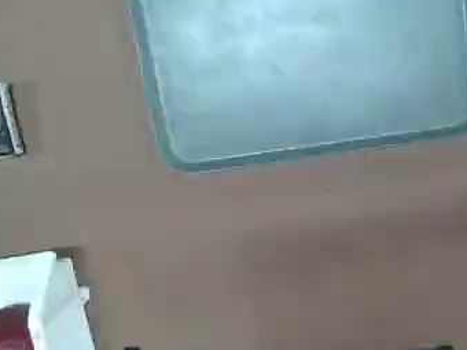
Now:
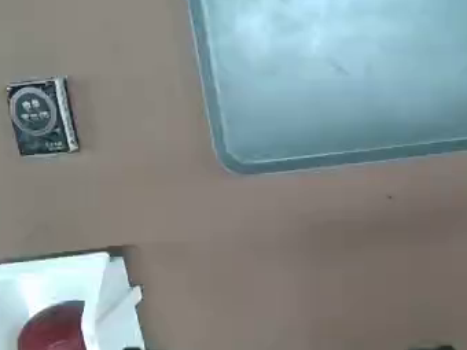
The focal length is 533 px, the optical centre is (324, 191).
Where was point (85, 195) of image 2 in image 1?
[31, 198]
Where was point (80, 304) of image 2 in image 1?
[26, 305]
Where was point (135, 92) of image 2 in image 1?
[79, 96]
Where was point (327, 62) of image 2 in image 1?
[263, 65]
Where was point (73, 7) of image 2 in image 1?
[16, 15]
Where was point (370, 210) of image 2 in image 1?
[308, 204]
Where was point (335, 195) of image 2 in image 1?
[276, 190]
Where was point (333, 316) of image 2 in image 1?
[277, 307]
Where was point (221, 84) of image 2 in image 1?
[163, 87]
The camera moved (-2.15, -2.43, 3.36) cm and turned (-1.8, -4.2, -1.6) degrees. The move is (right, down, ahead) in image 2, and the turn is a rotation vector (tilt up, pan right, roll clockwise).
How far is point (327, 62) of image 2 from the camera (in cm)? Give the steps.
Match in image 1: (263, 65)
Lens distortion: small
With the camera's turn undone = (263, 65) rotated by (1.8, 4.2, 1.6) degrees = (306, 47)
Parallax in x = 306 − 327 = -21 px
Pixels from centre = 306 − 324 = -18 px
Depth = (focal length × move right − pixels from centre × move ahead) / parallax = (533 × (-2.15) − (-18) × 3.36) / (-21) = (-1145.95 − (-60.48)) / (-21) = -1085.47 / (-21) = 51.7 cm
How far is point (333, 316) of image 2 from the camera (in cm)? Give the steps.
Match in image 1: (277, 307)
Lens distortion: small
With the camera's turn undone = (277, 307) rotated by (1.8, 4.2, 1.6) degrees = (313, 288)
Parallax in y = 288 − 316 = -28 px
Pixels from centre = 288 − 191 = 97 px
Depth = (focal length × move down − pixels from centre × move ahead) / parallax = (533 × (-2.43) − 97 × 3.36) / (-28) = (-1295.19 − 325.92) / (-28) = -1621.11 / (-28) = 57.9 cm
